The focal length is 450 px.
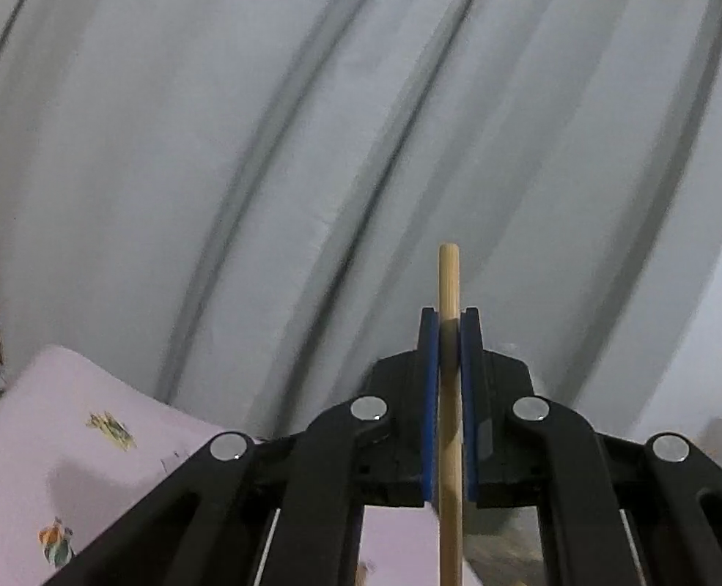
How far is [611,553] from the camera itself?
46 mm

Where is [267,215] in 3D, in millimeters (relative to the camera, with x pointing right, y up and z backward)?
(-205, 160, -952)

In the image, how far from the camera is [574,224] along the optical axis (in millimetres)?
1290

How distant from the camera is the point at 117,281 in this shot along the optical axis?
0.929 meters

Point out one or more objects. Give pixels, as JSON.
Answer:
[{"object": "wooden chopstick", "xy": [451, 480]}]

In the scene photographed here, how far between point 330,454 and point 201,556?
0.029 meters

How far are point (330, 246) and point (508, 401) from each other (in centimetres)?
98.1

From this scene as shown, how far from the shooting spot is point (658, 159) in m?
1.261

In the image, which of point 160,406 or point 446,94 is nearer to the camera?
point 160,406

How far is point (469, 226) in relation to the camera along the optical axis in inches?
48.43

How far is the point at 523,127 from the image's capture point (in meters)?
1.148

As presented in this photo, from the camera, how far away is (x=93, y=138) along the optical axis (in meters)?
0.829

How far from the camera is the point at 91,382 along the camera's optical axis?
0.513 m

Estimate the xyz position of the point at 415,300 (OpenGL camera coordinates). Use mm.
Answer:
(154, -22, -1267)

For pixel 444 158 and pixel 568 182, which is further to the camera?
pixel 568 182

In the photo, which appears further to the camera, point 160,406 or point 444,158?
point 444,158

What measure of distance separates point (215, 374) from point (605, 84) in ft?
4.540

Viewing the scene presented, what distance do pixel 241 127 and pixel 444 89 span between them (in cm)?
47.5
